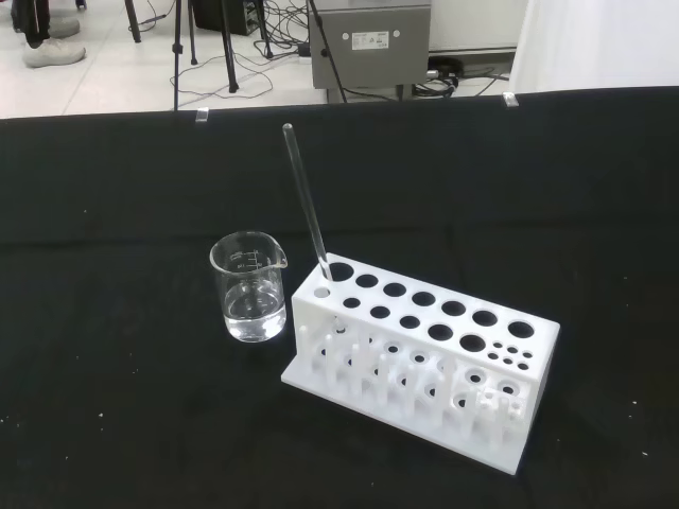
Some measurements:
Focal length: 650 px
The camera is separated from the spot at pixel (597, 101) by 105.2 cm.
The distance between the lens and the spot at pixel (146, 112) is 106.6 cm.
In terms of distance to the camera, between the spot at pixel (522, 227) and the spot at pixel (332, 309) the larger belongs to the spot at pixel (522, 227).
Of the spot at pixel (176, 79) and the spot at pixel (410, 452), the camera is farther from the spot at pixel (176, 79).
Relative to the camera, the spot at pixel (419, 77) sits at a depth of 254.7 cm.
